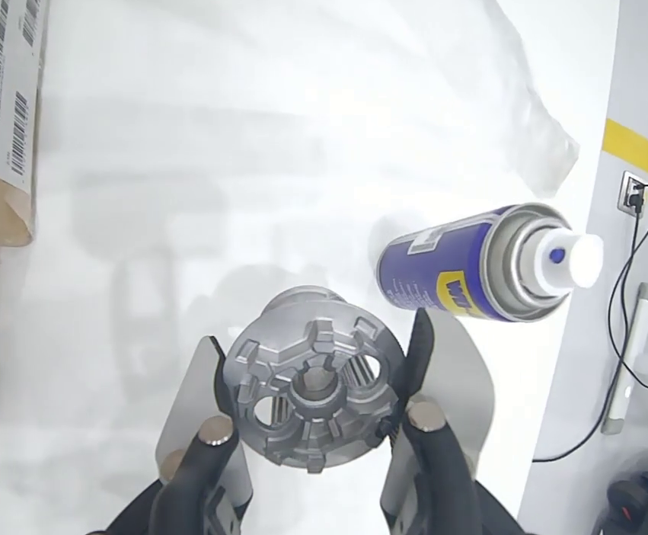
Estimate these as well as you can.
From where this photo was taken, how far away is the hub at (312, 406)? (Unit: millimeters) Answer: Approximately 100 mm.
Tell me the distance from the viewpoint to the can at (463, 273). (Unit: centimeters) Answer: I'd say 14.0 cm.
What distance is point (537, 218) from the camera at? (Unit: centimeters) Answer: Around 13.1 cm.
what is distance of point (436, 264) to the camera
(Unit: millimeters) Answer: I'd estimate 158 mm.
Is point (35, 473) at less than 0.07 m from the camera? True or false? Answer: false
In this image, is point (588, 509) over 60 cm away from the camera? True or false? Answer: true
